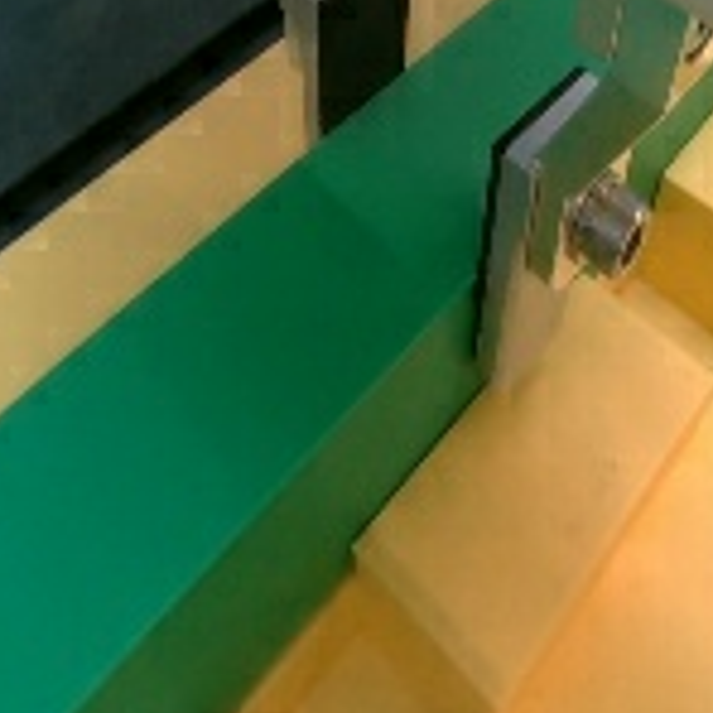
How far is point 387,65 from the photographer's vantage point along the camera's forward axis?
0.15m

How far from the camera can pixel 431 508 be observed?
0.445 ft

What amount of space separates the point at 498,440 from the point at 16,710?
0.09 meters

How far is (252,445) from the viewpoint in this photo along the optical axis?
106 millimetres

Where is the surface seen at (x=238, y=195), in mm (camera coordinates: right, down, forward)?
(-27, -28, 179)

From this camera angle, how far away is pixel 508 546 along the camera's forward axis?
5.17 inches

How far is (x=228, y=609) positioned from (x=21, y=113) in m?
0.20

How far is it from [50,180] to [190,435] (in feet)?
0.62

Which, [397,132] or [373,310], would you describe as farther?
[397,132]

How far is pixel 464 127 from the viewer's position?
140 millimetres

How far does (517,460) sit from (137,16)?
208mm

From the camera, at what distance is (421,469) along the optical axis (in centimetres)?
13.9

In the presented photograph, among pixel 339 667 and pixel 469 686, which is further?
pixel 339 667

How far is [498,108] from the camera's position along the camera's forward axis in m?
0.14

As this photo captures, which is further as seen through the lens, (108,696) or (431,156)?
(431,156)

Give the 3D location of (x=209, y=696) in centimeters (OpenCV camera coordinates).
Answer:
(-2.2, 3.9, 11.4)

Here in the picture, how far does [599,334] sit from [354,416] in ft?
0.22

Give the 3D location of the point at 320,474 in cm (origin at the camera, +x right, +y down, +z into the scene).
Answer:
(-0.5, 1.3, 11.0)

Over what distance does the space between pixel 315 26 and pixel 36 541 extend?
0.248 feet

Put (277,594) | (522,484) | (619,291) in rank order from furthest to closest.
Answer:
(619,291) → (522,484) → (277,594)

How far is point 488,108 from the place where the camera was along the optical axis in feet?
0.47

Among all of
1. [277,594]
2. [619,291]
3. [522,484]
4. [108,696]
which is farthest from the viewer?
[619,291]

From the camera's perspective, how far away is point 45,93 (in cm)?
26.5
